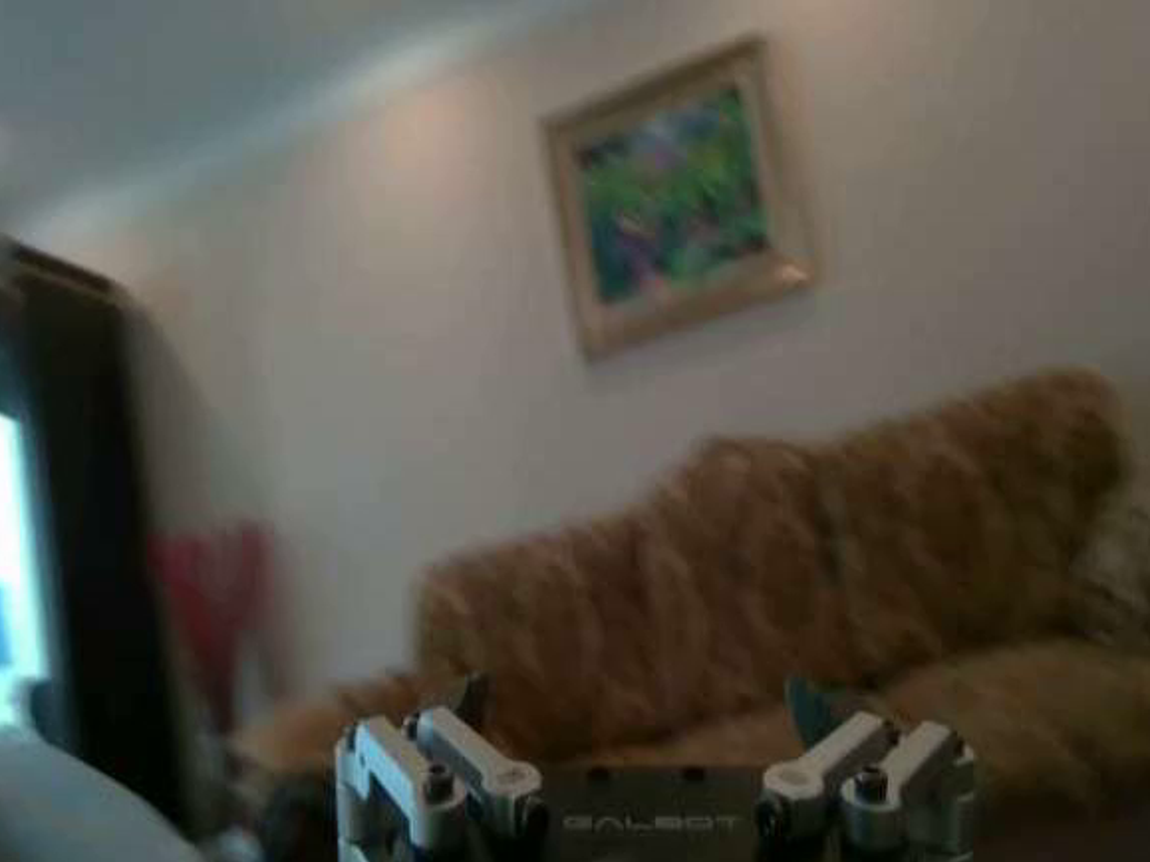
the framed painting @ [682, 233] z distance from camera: 7 feet
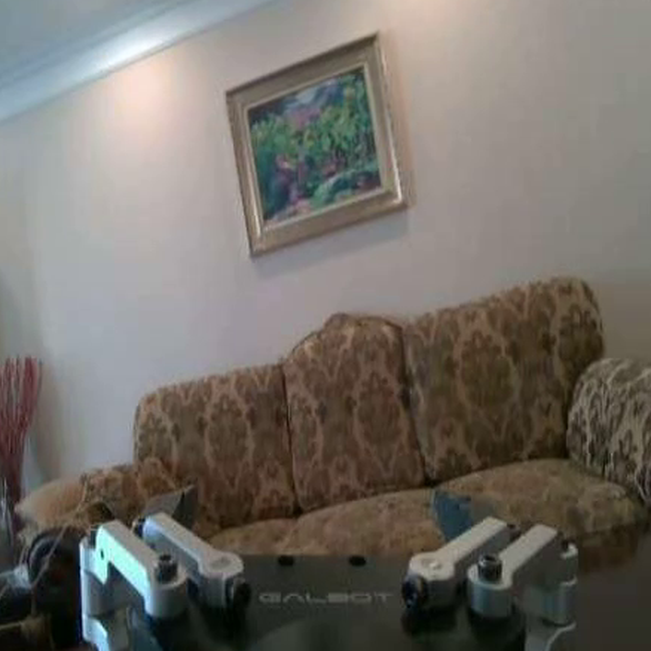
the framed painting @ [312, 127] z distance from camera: 8 feet
